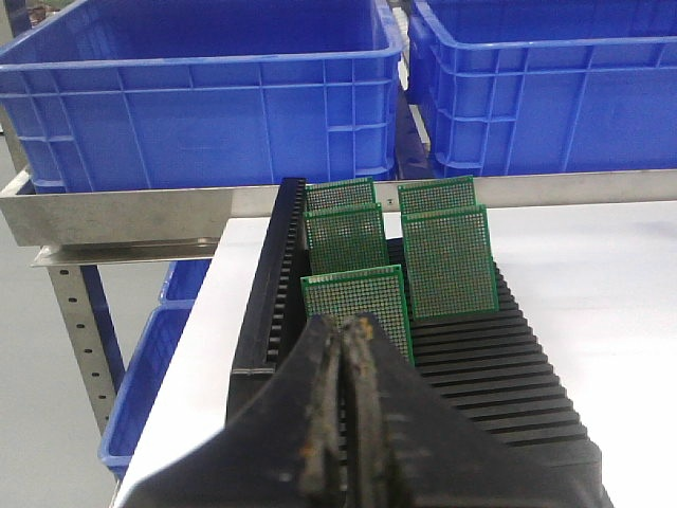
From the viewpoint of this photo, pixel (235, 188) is 58 cm away.
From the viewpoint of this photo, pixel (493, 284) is 37 cm away.
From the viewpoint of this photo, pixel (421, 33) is 64 cm away.
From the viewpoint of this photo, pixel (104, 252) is 64 cm away.
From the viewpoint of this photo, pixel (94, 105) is 53 cm away.
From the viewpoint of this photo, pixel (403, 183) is 58 cm away.
